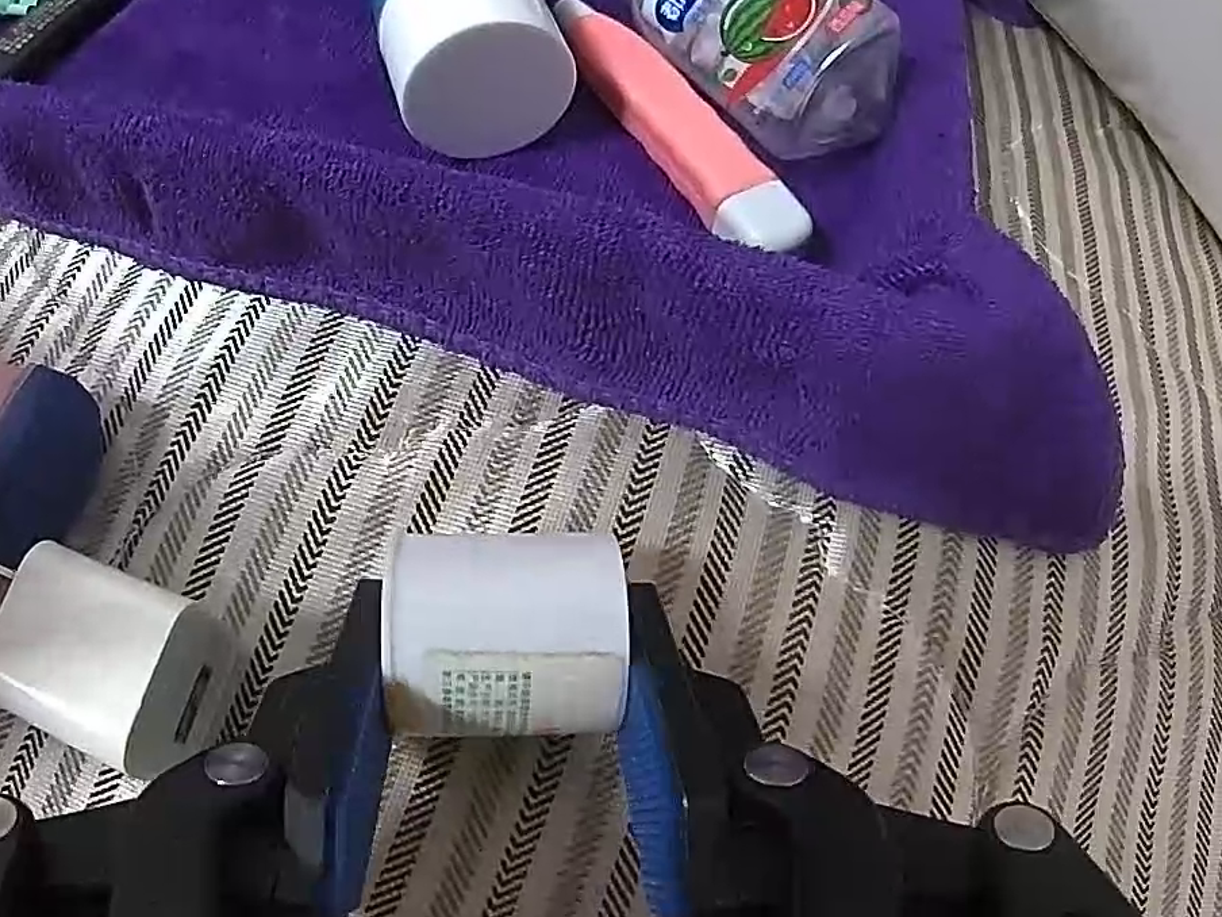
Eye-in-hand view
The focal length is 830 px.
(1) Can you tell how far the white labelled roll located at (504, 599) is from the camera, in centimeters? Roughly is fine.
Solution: About 10cm
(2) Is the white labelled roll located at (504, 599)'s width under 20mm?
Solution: No
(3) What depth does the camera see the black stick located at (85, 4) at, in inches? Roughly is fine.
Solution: About 8in
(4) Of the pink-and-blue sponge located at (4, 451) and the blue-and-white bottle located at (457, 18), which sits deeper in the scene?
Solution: The blue-and-white bottle
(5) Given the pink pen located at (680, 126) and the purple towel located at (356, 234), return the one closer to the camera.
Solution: The purple towel
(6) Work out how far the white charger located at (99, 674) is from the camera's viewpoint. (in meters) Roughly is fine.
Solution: About 0.10m
